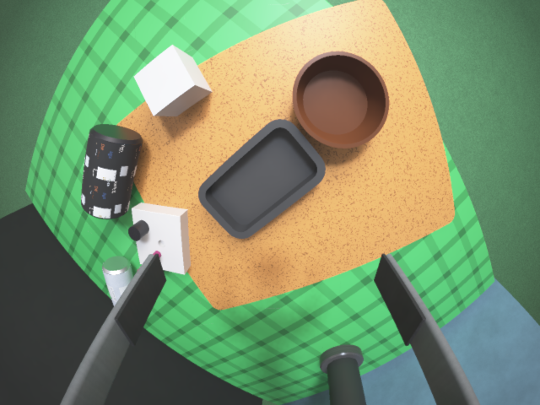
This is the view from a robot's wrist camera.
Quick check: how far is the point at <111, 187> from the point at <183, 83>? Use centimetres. approximately 15.0 cm
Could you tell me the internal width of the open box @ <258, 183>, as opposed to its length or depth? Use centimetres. approximately 6.7 cm
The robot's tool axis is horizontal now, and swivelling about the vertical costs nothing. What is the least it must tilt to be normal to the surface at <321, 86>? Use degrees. approximately 90 degrees
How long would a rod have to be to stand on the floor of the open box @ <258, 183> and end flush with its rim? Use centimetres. approximately 2.1 cm
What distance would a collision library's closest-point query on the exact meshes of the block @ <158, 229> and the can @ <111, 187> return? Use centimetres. approximately 0.6 cm
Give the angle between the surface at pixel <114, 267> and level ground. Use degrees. approximately 89 degrees
